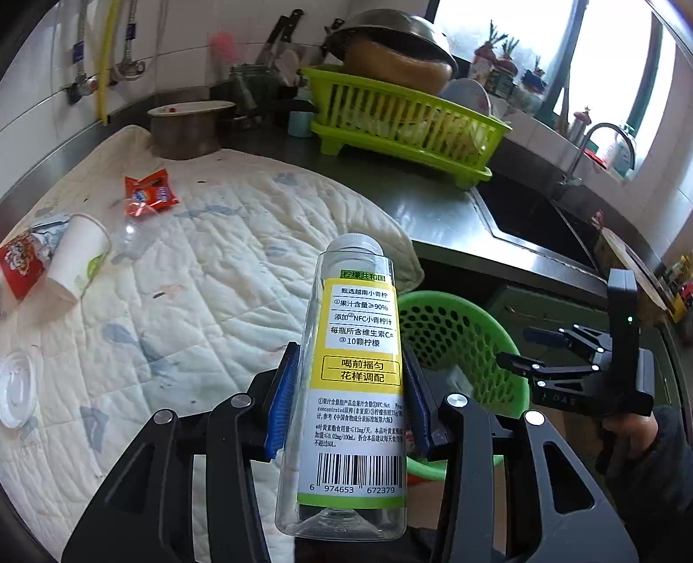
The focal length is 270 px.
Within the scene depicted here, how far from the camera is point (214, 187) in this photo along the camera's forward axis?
14.09 inches

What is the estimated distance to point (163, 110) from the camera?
388 millimetres

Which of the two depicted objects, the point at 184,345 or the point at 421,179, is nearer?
the point at 184,345

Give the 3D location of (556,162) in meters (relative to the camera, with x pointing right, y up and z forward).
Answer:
(0.754, 0.428, 0.681)

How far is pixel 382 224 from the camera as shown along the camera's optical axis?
368 millimetres

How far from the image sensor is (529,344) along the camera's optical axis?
0.57 meters

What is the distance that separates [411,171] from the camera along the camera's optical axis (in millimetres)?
539

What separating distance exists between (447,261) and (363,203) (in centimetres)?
15.6

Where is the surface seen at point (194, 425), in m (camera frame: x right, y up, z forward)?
(-0.049, -0.046, 0.068)

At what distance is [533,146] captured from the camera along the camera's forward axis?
665mm

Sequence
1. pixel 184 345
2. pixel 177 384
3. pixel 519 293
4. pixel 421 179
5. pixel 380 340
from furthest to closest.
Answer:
1. pixel 421 179
2. pixel 519 293
3. pixel 184 345
4. pixel 177 384
5. pixel 380 340

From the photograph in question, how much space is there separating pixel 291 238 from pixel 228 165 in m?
0.23

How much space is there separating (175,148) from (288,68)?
356 millimetres

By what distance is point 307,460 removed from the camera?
0.232 feet

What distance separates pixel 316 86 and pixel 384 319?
1.574 ft

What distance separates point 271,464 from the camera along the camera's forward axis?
159 millimetres

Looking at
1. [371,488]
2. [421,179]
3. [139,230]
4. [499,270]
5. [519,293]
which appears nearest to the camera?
[371,488]

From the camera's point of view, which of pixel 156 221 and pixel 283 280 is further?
pixel 156 221

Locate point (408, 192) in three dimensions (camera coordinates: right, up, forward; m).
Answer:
(0.113, 0.163, 0.468)

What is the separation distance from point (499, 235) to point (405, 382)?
1.477 ft

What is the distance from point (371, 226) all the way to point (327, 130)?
240 mm

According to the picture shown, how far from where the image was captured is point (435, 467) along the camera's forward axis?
23.5 centimetres

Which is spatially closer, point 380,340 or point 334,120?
point 380,340
